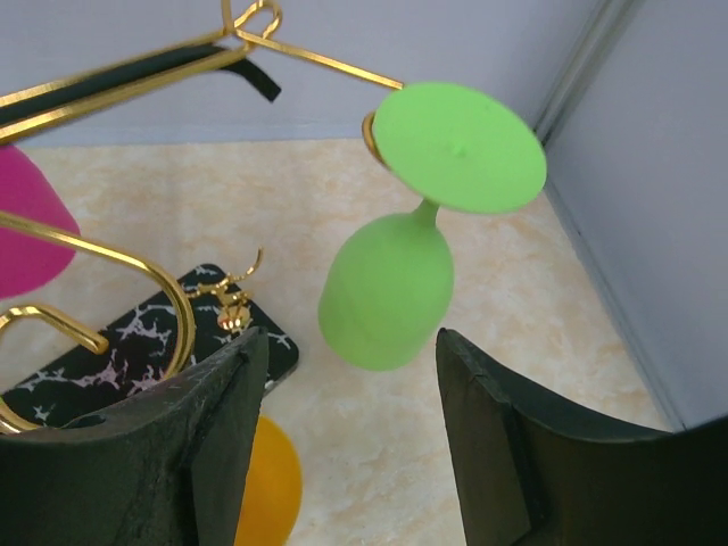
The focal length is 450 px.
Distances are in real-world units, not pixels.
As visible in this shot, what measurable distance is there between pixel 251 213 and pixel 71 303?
19.8 cm

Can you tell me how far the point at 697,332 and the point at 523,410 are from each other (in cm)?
49.8

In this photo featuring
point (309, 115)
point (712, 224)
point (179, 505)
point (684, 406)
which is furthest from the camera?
point (309, 115)

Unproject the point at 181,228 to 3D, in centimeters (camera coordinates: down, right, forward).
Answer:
(-5.2, -19.6, 47.7)

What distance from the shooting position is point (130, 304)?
42.2 centimetres

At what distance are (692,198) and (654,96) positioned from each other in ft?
0.409

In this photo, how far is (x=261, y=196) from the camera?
20.32 inches

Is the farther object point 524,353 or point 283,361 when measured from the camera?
point 524,353

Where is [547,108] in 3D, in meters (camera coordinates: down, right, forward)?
(-0.240, 0.262, 0.631)

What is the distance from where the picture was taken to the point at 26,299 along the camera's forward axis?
0.411 metres

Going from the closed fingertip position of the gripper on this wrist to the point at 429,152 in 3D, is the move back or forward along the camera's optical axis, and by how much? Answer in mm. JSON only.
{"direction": "forward", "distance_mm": 31}

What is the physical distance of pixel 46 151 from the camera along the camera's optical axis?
0.508m

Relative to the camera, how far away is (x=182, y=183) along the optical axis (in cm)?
51.0

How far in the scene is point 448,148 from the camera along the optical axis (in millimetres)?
184

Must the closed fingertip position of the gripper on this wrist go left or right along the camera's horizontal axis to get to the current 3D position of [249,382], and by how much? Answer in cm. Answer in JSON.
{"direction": "left", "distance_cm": 2.8}

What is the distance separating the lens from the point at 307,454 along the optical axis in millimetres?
374

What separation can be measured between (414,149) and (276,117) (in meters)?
0.441

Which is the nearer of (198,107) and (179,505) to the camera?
(179,505)

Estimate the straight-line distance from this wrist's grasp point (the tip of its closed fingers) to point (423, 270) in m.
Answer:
0.101

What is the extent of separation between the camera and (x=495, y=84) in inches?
23.34

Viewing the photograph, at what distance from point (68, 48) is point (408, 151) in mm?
469

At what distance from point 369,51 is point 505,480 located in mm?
534

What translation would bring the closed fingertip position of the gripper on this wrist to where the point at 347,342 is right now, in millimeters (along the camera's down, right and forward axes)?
(23, -7, 142)

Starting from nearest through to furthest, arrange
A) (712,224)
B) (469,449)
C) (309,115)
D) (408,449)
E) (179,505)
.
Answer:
(179,505) → (469,449) → (408,449) → (712,224) → (309,115)

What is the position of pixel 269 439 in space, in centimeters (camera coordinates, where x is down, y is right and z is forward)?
(8.3, -4.8, 22.7)

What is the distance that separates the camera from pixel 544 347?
0.461 metres

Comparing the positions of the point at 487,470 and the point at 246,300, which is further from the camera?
the point at 246,300
